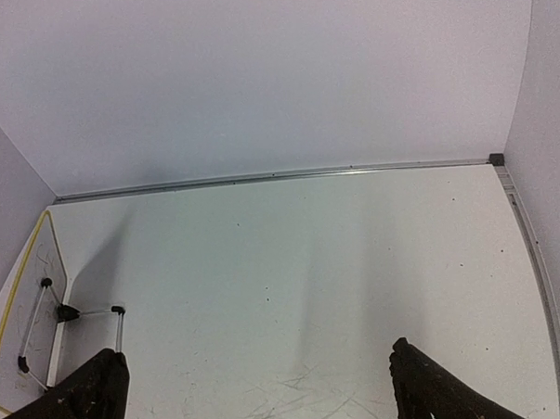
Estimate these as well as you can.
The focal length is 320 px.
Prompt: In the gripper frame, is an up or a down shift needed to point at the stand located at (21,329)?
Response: down

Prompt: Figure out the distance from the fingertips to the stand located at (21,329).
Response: 16.4 inches

